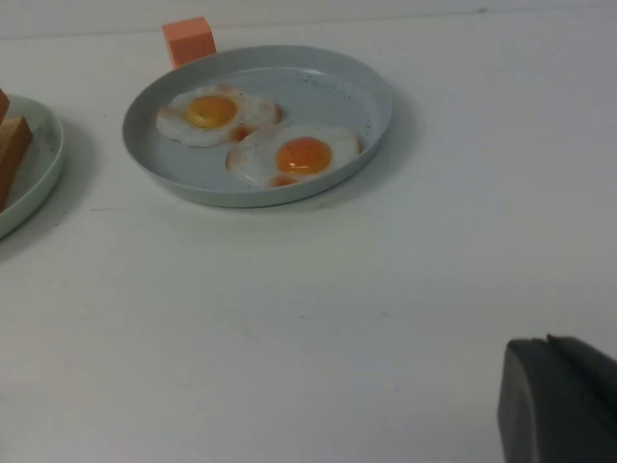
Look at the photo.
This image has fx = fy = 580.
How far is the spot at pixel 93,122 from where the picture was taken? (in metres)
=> 0.476 metres
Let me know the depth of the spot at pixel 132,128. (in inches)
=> 17.2 inches
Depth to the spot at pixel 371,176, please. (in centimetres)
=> 41.2 centimetres
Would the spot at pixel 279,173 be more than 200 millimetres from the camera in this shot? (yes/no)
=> yes
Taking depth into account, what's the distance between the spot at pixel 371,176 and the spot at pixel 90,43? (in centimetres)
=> 34.6 centimetres
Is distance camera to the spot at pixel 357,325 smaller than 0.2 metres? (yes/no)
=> no
